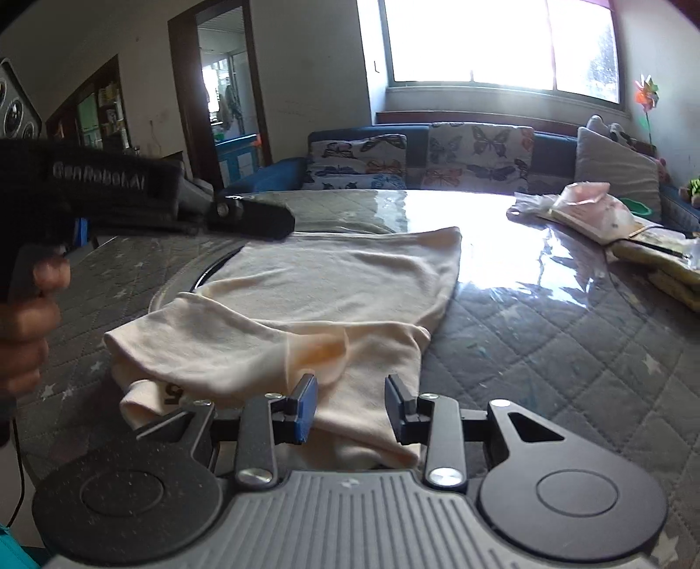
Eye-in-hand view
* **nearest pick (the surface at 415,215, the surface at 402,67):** surface at 415,215
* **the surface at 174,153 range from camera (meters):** 2.41
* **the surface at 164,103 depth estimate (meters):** 2.15
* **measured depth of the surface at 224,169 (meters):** 3.07
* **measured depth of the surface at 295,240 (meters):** 0.44
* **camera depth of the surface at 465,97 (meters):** 2.02
